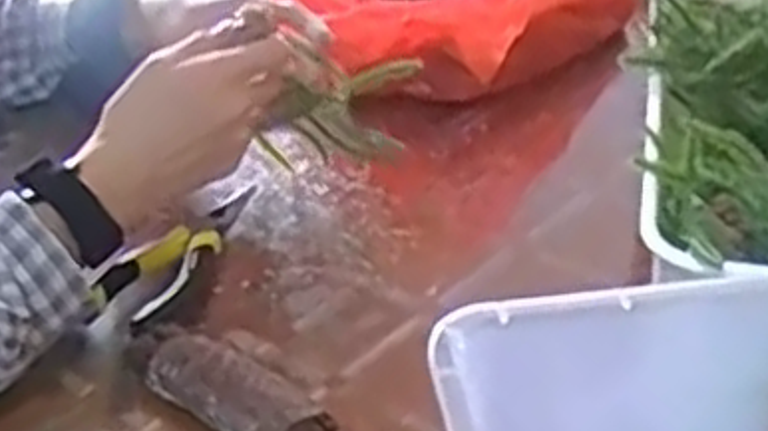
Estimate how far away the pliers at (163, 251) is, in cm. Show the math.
Edges: (93, 287), (254, 194)
Real size parallel to the image plane: about 11.0 cm
Apparent size = sqrt((254 - 93)^2 + (287 - 194)^2) = 186 px
Focal length: about 1250 px
Depth = focal length * real size / apparent size = 1250 * 11.0 / 186 = 73.9 cm
